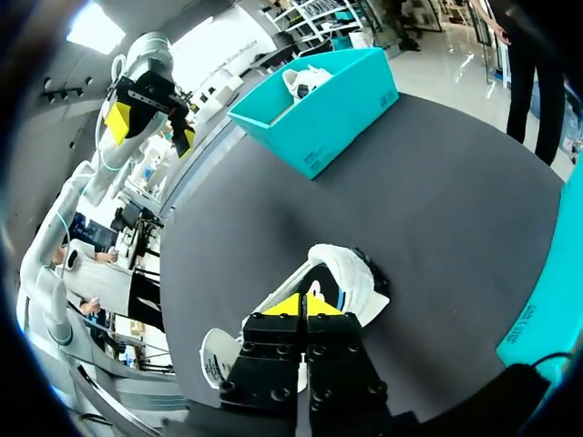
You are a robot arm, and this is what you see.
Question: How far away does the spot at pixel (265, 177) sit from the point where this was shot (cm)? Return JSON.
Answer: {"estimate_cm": 44.9}

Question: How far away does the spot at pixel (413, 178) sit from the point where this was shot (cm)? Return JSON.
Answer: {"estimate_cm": 25.3}

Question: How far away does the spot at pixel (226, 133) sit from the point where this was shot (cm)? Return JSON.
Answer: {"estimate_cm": 99.3}

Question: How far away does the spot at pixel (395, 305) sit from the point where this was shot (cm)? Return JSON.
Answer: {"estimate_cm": 19.9}

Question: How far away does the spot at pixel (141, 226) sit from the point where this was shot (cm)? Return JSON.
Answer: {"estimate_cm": 154.4}

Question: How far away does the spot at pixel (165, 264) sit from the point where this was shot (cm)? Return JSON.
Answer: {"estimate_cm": 61.5}

